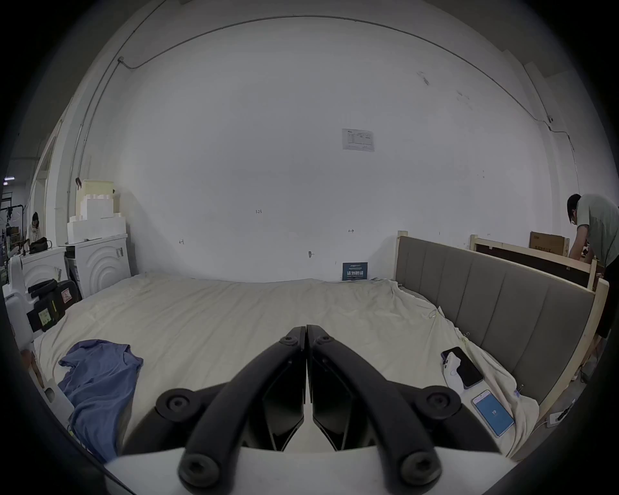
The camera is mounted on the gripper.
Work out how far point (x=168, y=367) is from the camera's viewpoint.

13.8 inches

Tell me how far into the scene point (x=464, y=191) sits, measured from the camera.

44.4 inches

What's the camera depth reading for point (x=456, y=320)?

19.9 inches

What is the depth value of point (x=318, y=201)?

45.3 inches

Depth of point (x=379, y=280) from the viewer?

44.5 inches

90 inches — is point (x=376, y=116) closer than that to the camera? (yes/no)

Yes

